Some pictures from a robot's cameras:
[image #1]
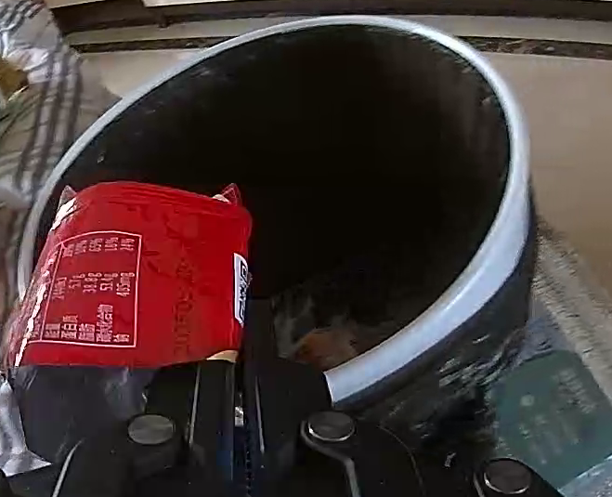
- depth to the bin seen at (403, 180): 29.9 cm
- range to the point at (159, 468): 7.8 cm
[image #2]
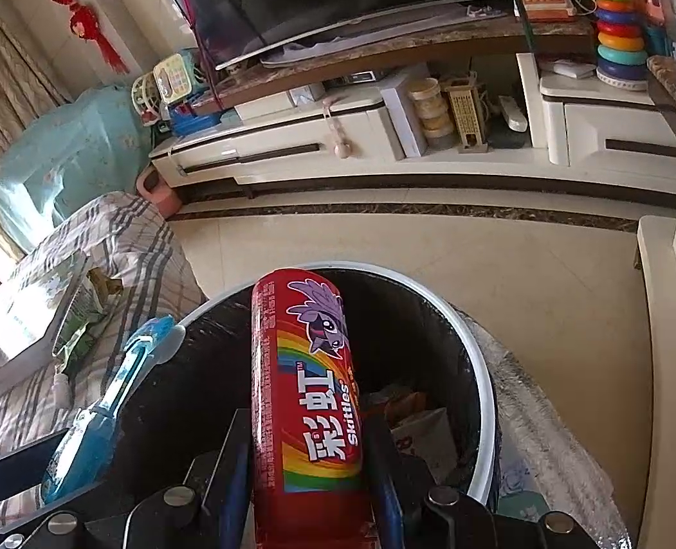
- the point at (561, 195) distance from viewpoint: 88.4 cm
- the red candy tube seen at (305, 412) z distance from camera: 9.5 cm
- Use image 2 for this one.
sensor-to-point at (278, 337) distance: 11.0 cm
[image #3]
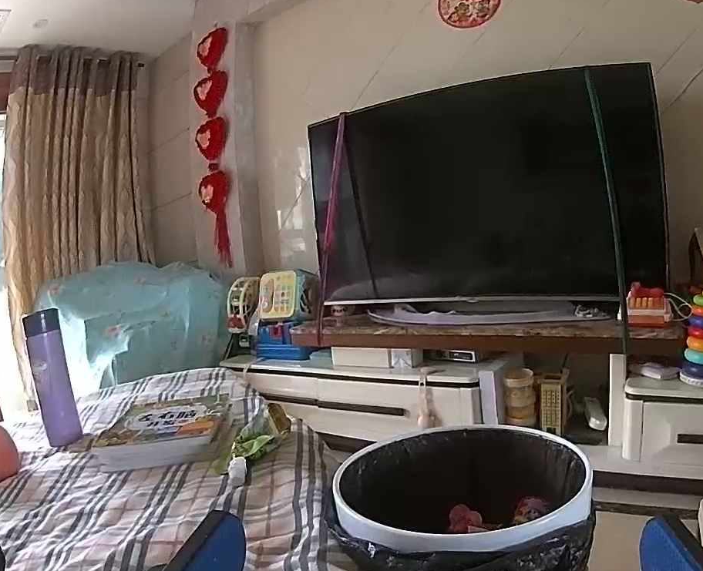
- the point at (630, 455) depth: 97.3 cm
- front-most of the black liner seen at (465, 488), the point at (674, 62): the black liner seen at (465, 488)
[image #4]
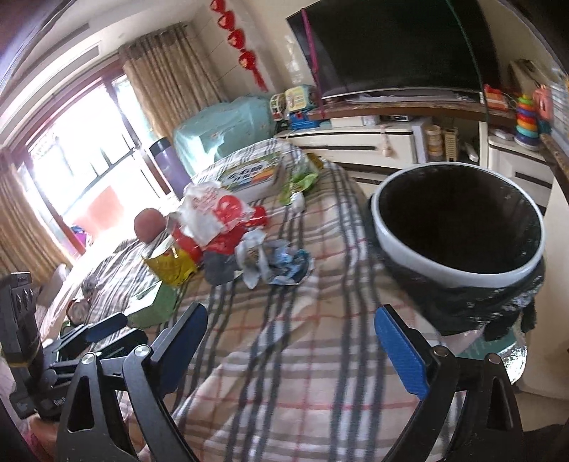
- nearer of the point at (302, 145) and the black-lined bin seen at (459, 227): the black-lined bin seen at (459, 227)
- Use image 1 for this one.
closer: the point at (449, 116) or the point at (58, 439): the point at (58, 439)
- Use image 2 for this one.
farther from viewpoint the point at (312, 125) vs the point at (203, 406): the point at (312, 125)
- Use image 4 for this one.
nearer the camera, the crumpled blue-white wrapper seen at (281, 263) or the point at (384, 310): the point at (384, 310)
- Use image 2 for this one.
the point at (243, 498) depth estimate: 7.9 cm
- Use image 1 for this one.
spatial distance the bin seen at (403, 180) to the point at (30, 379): 23.2 cm
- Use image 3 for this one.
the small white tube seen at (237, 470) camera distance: 41.1 cm
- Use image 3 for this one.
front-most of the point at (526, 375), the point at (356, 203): the point at (526, 375)
